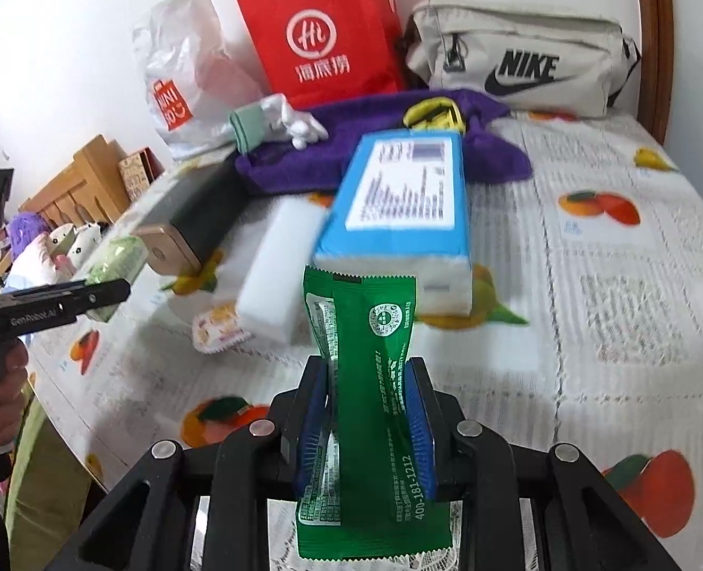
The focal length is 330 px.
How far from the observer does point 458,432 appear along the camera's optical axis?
7.2 cm

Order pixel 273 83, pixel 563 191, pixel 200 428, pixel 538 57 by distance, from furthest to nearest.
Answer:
pixel 273 83 → pixel 538 57 → pixel 563 191 → pixel 200 428

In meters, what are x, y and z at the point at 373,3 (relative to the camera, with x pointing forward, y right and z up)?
(0.345, 0.026, 0.411)

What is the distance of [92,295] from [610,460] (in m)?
0.341

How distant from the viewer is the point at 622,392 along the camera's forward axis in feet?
0.434

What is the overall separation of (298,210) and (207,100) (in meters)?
0.443

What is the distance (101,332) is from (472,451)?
1.247 ft

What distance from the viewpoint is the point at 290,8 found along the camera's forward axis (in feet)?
1.220

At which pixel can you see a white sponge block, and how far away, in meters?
(280, 260), 0.181 meters

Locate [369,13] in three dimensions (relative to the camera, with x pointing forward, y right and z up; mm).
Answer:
(358, 21, 400)

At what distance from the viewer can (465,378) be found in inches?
6.76

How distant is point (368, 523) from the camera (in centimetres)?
8.3

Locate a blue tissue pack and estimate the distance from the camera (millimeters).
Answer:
(401,202), 196 millimeters

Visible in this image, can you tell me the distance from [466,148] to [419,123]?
113 millimetres

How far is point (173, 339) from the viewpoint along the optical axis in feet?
0.824

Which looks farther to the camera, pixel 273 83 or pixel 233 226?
pixel 273 83

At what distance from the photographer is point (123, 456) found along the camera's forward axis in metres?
0.180

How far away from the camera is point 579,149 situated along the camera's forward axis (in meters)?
0.297

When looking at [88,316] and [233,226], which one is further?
[233,226]
